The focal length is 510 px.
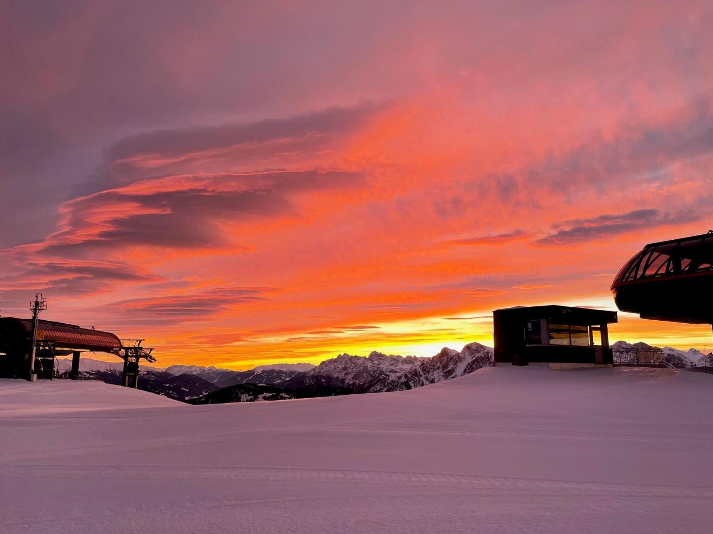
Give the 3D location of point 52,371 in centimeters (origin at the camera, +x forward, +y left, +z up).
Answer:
(5102, 3034, -1045)

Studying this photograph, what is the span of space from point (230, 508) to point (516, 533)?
3842 mm

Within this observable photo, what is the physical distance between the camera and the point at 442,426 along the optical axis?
15.4 meters

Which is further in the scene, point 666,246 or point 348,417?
point 666,246

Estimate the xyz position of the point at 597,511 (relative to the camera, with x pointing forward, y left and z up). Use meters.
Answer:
(7.11, -3.35, -3.42)

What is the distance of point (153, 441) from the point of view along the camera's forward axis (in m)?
13.1

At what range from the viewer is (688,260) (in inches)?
1215

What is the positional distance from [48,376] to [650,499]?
183ft

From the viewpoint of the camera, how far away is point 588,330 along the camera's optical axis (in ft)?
128

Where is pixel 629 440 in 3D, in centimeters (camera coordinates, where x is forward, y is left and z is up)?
(1321, -705, -448)

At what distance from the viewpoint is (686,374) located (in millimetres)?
28770

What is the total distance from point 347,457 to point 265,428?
541 cm

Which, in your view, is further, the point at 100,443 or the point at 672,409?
the point at 672,409

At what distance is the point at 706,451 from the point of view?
11.8m

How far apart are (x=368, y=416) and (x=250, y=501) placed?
11074 mm

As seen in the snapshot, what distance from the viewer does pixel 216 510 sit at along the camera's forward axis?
708 cm

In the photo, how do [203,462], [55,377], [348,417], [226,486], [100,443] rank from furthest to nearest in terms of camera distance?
1. [55,377]
2. [348,417]
3. [100,443]
4. [203,462]
5. [226,486]

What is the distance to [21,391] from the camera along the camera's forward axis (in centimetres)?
3663

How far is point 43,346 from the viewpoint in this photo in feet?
166

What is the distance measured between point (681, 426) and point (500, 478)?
33.6ft

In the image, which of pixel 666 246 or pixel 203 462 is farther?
pixel 666 246

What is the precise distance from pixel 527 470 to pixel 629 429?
7.43 meters

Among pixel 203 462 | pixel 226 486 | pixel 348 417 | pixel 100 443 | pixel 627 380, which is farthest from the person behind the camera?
pixel 627 380
